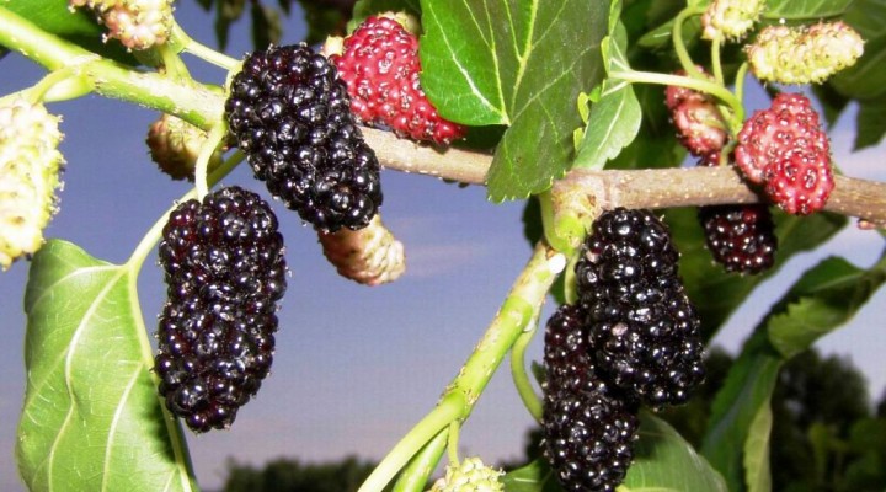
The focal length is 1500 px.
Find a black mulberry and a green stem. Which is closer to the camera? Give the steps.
Black mulberry: at (218, 305), depth ≈ 14.9 cm
Green stem: at (689, 85), depth ≈ 18.7 cm
Comparison: 14.9 < 18.7
Answer: black mulberry
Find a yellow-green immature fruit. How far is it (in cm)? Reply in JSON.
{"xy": [804, 52], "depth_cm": 19.1}
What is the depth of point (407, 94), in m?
0.17
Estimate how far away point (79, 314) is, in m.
0.18
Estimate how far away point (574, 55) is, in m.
0.15
